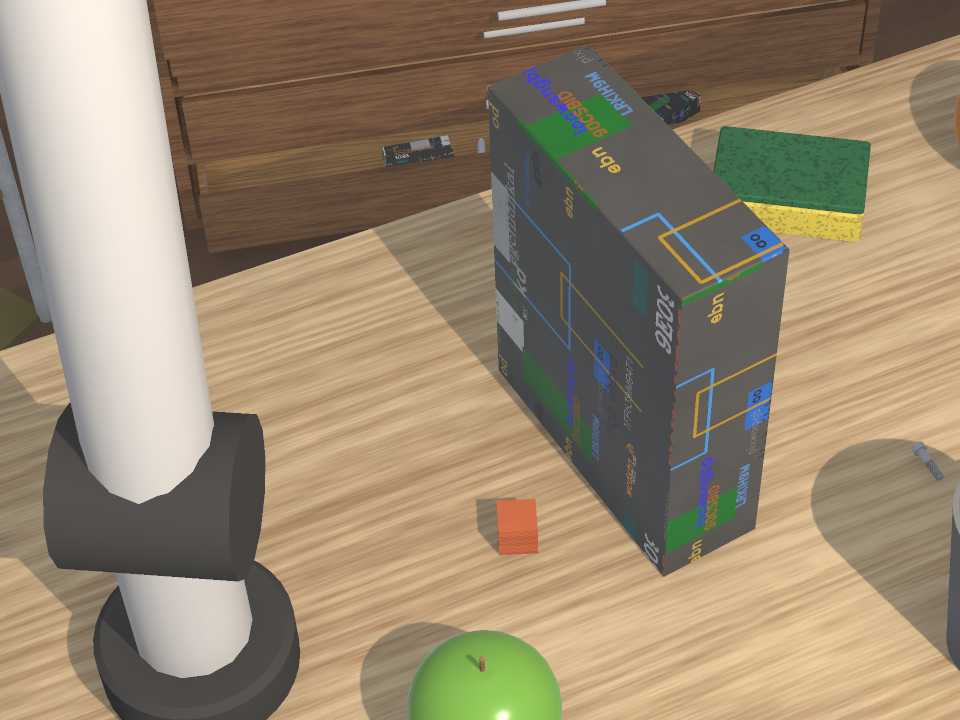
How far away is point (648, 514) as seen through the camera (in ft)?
3.442

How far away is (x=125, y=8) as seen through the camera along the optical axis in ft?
2.395

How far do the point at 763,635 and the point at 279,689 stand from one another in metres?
0.252

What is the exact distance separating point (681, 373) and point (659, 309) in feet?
0.116

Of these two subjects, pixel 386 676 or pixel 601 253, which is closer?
pixel 601 253

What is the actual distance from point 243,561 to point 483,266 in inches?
13.84

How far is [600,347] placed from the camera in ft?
3.318

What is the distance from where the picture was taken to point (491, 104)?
1005 millimetres

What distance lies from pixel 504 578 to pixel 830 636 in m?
0.174

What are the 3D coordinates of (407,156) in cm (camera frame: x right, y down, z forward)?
(-9.3, -26.2, 257.3)

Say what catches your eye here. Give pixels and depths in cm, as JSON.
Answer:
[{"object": "bolt", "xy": [927, 460], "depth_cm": 110.7}, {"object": "box", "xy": [633, 304], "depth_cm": 95.2}]

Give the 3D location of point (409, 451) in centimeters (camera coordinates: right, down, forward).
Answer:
(-4.0, 5.2, 113.0)

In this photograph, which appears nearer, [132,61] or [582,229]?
[132,61]

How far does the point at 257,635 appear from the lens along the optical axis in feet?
3.319

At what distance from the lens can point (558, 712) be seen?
967 millimetres

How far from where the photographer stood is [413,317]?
47.09 inches

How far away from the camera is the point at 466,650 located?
96.3cm

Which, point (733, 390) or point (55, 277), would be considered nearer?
point (55, 277)
